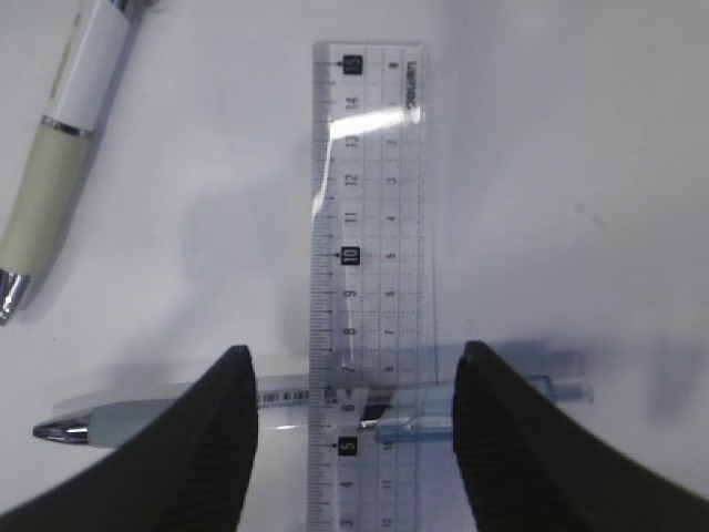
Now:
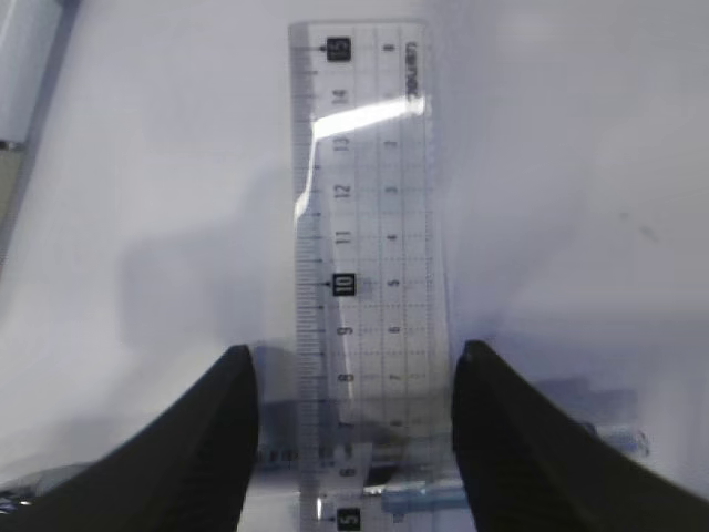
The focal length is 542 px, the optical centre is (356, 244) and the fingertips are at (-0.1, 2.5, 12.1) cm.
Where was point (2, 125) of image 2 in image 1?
[78, 116]
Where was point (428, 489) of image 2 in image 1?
[412, 424]
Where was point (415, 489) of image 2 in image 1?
[402, 424]
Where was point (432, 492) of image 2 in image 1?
[416, 427]
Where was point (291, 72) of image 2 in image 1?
[314, 82]
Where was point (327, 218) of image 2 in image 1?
[338, 202]
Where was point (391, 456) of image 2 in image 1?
[384, 396]
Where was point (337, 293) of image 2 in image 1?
[344, 262]
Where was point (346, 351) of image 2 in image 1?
[350, 309]
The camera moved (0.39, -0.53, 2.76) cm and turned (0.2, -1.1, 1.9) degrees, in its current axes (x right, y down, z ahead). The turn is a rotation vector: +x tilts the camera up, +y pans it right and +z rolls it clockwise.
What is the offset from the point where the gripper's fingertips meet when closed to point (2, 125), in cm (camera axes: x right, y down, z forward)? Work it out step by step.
Match in image 1: (78, 116)
Lens distortion: small
With the camera's turn undone = (78, 116) rotated by (-0.2, 1.1, -1.9) degrees = (87, 128)
Parallax in x = 87 - 2 = 85 px
Pixels from centre = 87 - 356 = -269 px
Depth = (focal length * move right - pixels from centre * move ahead) / parallax = (542 * 0.39 - (-269) * 2.76) / 85 = (211.38 - (-742.44)) / 85 = 953.82 / 85 = 11.2 cm
Right of the camera = (x - centre x) * depth / focal length = (2 - 356) * 11.2 / 542 = -7.3 cm
Down from the camera = (y - centre y) * depth / focal length = (125 - 244) * 11.2 / 542 = -2.5 cm
From the fingertips = (right, down, depth) - fingertips = (-7.3, -2.5, 11.2) - (-0.1, 2.5, 12.1) = (-7.2, -5.0, -0.9) cm
Would closing now pinch that exact spot? no
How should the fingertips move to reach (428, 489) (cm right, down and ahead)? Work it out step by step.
Match in image 1: (412, 424)
Lens distortion: small
With the camera's turn undone = (412, 424) rotated by (-0.2, 1.1, -1.9) degrees = (429, 424)
Parallax in y = 424 - 489 = -65 px
Pixels from centre = 424 - 244 = 180 px
Depth = (focal length * move down - pixels from centre * move ahead) / parallax = (542 * (-0.53) - 180 * 2.76) / (-65) = (-287.26 - 496.8) / (-65) = -784.06 / (-65) = 12.1 cm
Right of the camera = (x - centre x) * depth / focal length = (428 - 356) * 12.1 / 542 = 1.6 cm
Down from the camera = (y - centre y) * depth / focal length = (489 - 244) * 12.1 / 542 = 5.5 cm
From the fingertips = (right, down, depth) - fingertips = (1.6, 5.5, 12.1) - (-0.1, 2.5, 12.1) = (1.7, 3.0, 0.0) cm
Would closing now pinch that exact spot? no
